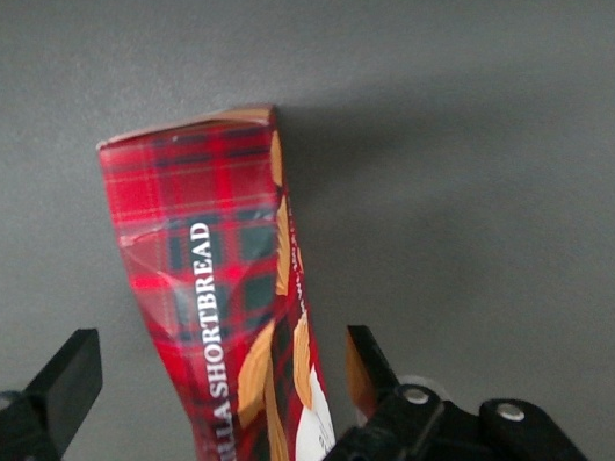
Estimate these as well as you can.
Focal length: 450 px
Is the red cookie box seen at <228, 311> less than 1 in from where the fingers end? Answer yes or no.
no
